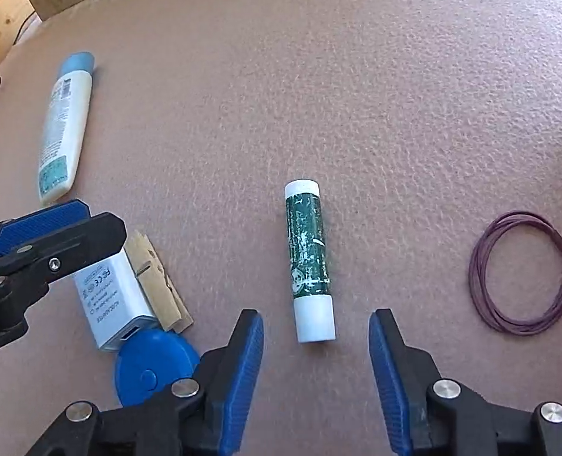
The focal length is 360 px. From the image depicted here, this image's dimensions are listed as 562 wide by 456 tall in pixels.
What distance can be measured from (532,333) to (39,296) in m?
0.193

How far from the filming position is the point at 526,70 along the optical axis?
0.514ft

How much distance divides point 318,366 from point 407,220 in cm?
7.4

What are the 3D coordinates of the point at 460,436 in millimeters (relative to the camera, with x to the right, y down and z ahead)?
(35, 42, 57)

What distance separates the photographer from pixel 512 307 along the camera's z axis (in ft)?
0.411

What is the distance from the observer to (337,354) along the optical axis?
0.144 metres

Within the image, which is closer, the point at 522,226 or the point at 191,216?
the point at 522,226

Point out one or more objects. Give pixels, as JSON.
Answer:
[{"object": "purple wire ring", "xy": [523, 273]}]

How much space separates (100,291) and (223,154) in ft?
0.326

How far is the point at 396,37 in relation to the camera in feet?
0.626

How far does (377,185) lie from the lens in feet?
0.535

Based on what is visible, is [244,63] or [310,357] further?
[244,63]

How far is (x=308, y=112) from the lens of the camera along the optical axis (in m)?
0.190

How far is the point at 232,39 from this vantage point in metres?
0.235

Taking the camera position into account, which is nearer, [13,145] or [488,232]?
[488,232]

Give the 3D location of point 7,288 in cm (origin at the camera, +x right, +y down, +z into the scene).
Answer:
(-8.9, 1.9, 9.1)

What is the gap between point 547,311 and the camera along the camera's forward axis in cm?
11.8

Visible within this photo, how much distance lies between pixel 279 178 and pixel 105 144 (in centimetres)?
14.6
